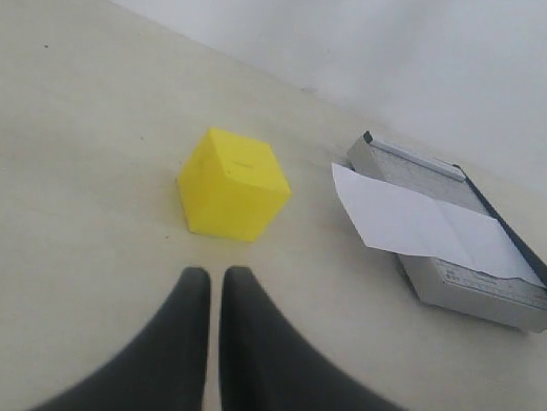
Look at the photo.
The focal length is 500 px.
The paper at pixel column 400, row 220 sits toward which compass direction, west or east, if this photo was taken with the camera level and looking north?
East
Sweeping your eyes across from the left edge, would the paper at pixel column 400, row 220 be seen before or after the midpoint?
After
